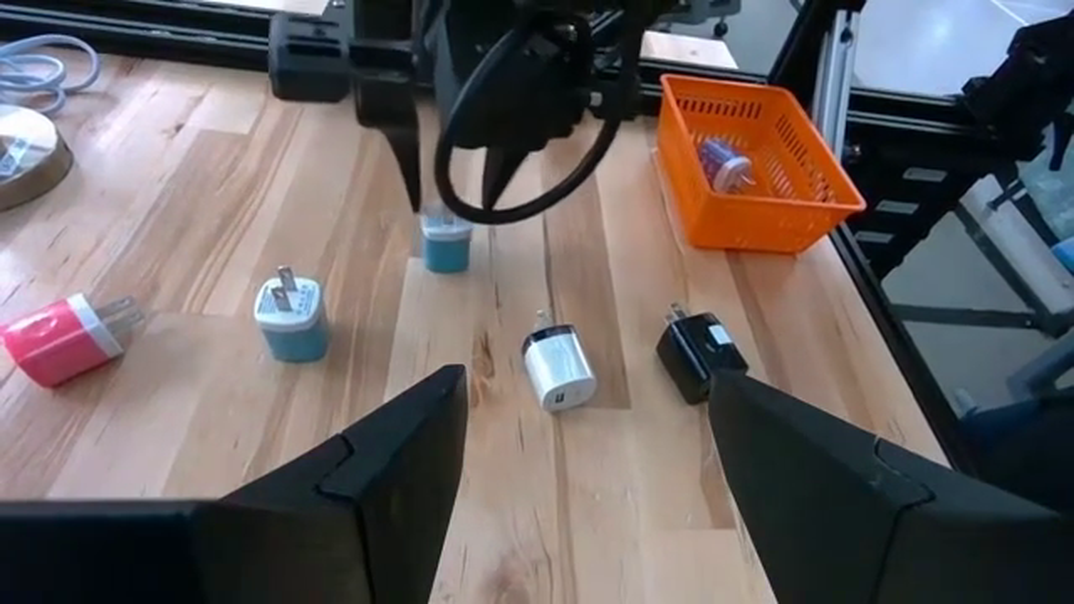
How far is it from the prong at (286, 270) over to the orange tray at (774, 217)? 29.7 cm
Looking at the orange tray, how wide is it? 13.1 cm
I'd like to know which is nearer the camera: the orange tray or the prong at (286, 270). The prong
